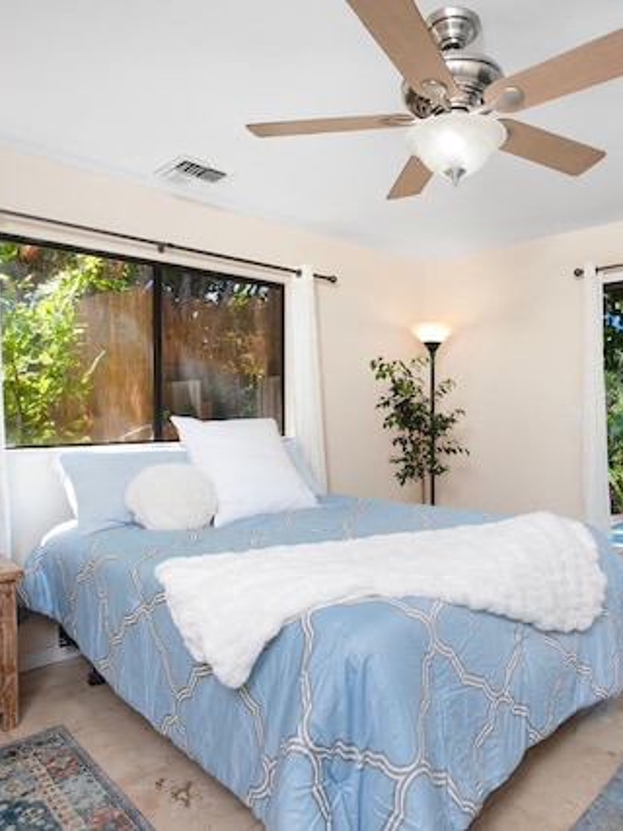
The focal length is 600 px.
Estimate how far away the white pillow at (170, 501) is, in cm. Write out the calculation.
Edges: (124, 497), (217, 497)
Actual size ≈ 39.2 cm
Size in the image = 217 - 124 = 93 px
Distance = focal length × actual size / size in the image = 600 × 39.2 / 93 = 252.9 cm
